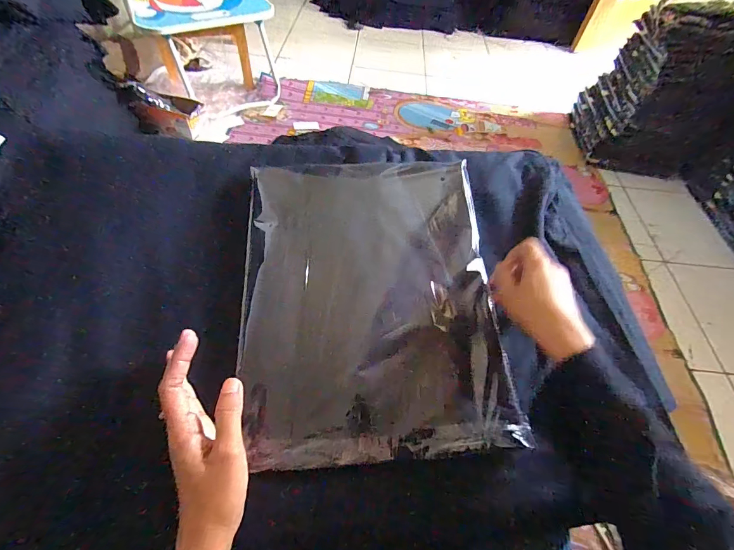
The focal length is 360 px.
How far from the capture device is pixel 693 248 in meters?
1.042

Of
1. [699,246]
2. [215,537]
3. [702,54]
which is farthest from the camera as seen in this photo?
[699,246]

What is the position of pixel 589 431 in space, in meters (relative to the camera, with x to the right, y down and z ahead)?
(0.220, 0.155, 0.352)

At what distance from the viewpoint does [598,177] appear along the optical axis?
1.104 metres

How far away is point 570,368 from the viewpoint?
0.392 m

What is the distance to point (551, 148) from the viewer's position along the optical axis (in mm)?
1194

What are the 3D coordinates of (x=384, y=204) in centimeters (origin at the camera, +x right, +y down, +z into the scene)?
(2.0, -8.1, 41.0)

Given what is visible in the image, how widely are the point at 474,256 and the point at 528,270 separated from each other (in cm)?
7.7

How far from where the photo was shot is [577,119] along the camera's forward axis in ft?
3.977

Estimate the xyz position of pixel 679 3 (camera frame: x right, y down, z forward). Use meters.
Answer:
(0.771, -0.671, 0.881)

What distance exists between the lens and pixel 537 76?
150.1 cm

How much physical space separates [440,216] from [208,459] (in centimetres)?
32.8

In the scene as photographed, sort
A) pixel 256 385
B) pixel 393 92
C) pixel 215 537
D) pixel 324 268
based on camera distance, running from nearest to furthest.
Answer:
1. pixel 215 537
2. pixel 256 385
3. pixel 324 268
4. pixel 393 92

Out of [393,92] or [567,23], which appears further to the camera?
[567,23]

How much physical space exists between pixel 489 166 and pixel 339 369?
344 mm

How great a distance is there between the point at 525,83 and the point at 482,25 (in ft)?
1.443

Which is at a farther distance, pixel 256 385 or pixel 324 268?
pixel 324 268

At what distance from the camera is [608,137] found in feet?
3.541

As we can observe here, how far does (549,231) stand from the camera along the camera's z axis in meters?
0.449

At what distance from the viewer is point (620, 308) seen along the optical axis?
0.416m

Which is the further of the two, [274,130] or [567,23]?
[567,23]

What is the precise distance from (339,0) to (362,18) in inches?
5.72

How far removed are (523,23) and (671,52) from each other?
2.971ft
